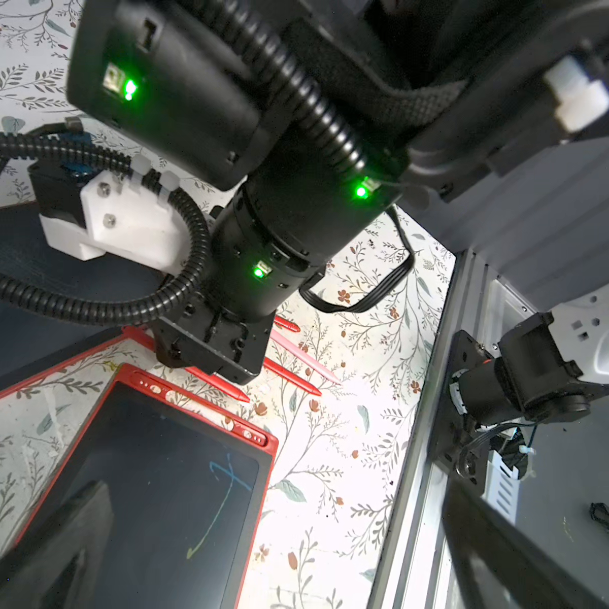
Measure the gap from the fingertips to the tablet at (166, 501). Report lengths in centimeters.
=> roughly 18.0 cm
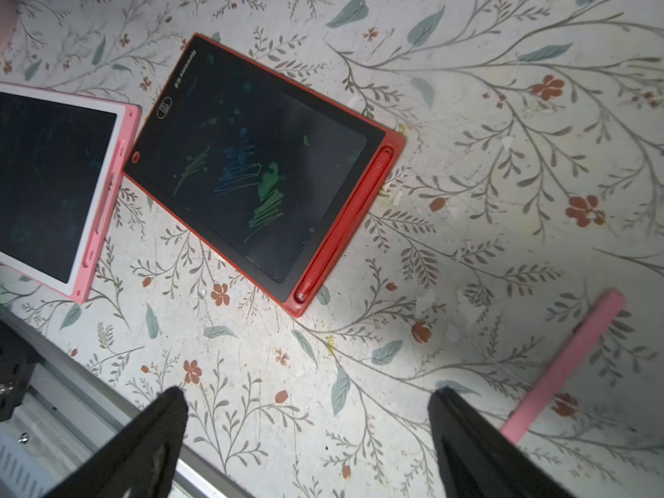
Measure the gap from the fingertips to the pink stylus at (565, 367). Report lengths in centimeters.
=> roughly 15.9 cm
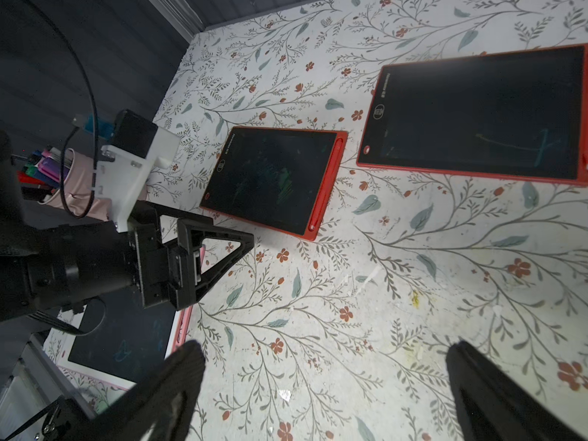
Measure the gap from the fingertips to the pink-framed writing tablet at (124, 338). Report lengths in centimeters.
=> roughly 43.9 cm
